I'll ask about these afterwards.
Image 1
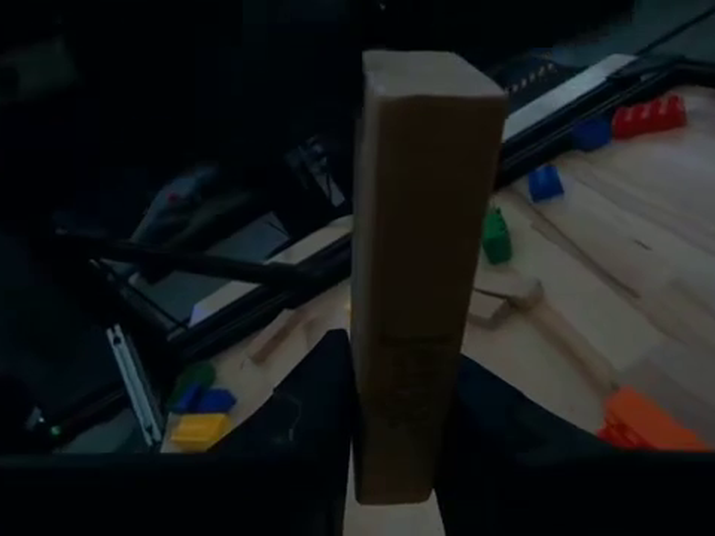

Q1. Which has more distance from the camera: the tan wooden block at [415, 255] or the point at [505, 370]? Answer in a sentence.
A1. The point at [505, 370] is the more distant one.

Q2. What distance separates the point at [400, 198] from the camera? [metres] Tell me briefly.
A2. 0.062m from the camera.

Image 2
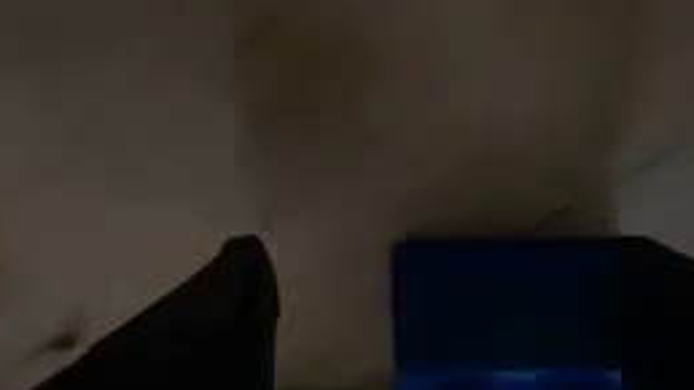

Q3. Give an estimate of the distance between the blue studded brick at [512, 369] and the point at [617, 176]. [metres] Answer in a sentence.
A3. My estimate is 0.028m.

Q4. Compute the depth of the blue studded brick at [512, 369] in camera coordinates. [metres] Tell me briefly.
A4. About 0.107m from the camera.

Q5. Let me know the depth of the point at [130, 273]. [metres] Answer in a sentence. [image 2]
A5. That's 0.135m.

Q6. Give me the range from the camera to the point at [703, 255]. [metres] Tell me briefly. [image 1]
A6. 0.373m from the camera.

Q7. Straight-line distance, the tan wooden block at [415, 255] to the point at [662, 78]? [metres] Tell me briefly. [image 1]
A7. 0.647m or so.

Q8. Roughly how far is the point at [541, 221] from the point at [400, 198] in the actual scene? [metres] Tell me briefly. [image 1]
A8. About 0.484m apart.

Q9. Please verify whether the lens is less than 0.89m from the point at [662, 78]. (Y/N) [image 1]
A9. Y

